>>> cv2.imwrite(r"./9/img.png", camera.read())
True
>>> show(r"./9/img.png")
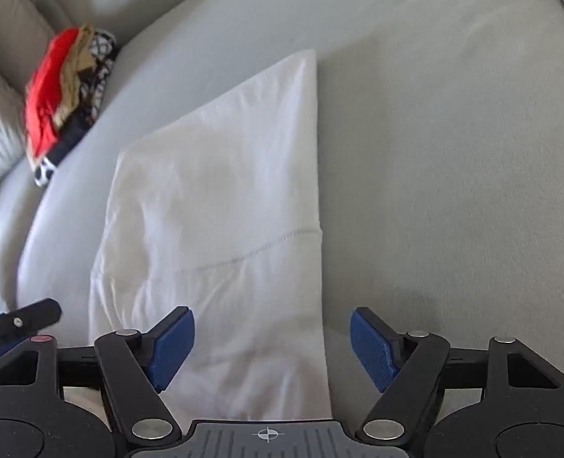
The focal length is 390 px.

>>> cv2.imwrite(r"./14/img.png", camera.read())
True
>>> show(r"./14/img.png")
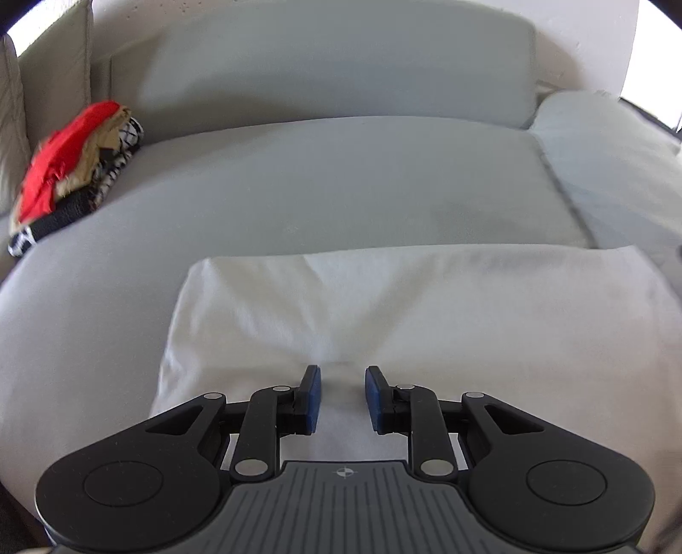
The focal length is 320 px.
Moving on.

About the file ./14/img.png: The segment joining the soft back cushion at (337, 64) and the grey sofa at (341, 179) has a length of 28.8 cm.
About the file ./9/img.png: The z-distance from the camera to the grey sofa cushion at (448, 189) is 19.7 cm.
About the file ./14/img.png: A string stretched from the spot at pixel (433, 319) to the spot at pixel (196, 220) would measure 24.5 cm.
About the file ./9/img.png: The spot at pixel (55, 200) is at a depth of 59.9 cm.
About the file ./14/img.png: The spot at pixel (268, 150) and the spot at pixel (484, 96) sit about 39.2 cm from each other.
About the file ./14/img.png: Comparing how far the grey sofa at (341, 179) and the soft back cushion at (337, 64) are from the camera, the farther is the soft back cushion.
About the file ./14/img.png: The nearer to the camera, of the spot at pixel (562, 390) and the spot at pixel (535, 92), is the spot at pixel (562, 390).
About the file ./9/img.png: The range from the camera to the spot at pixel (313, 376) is 18.8 cm.
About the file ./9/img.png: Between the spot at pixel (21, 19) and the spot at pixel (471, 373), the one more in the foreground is the spot at pixel (471, 373).
